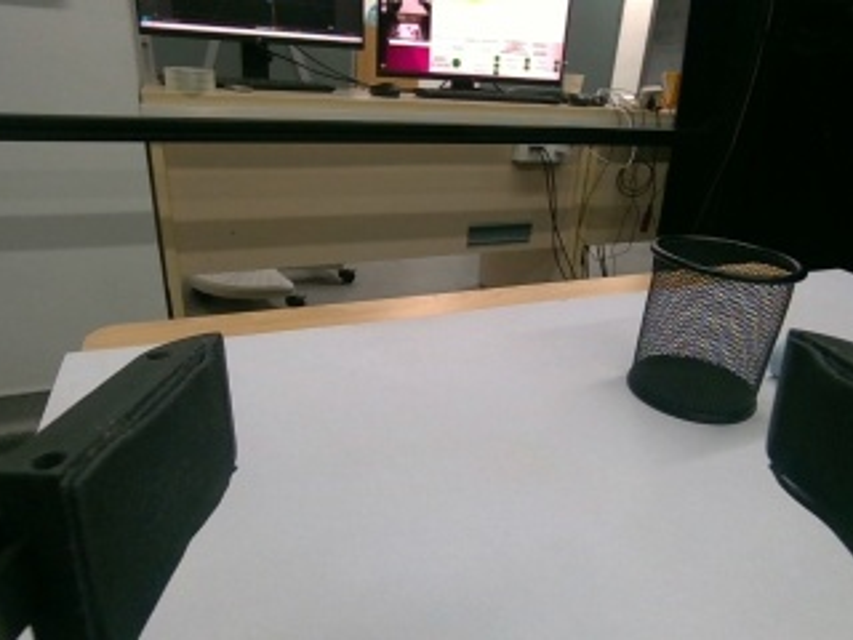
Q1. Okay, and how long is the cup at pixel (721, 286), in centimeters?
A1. 12.4

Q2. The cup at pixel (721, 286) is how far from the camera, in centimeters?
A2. 32.7

